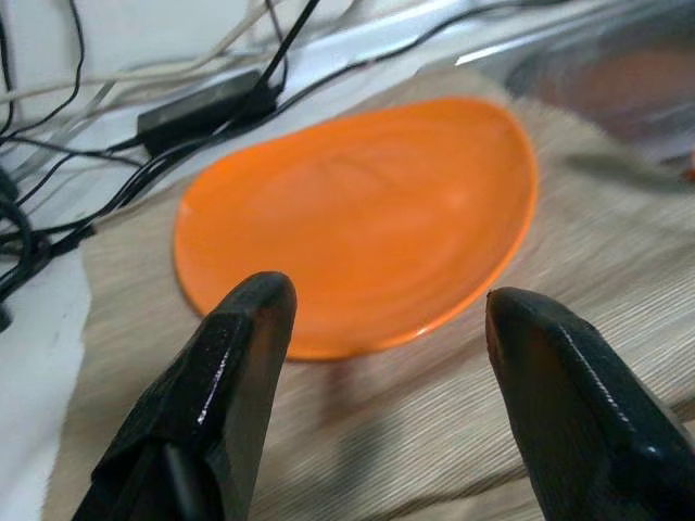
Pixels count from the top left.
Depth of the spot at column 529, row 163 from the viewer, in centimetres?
About 26.2 centimetres.
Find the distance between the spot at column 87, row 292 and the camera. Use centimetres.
I'd estimate 30.8 centimetres.
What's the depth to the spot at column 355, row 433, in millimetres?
Looks like 172 millimetres.
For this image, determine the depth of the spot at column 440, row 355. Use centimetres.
About 19.2 centimetres.
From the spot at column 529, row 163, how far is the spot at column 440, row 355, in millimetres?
Best guess: 138 millimetres.
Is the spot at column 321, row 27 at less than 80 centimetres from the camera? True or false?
true
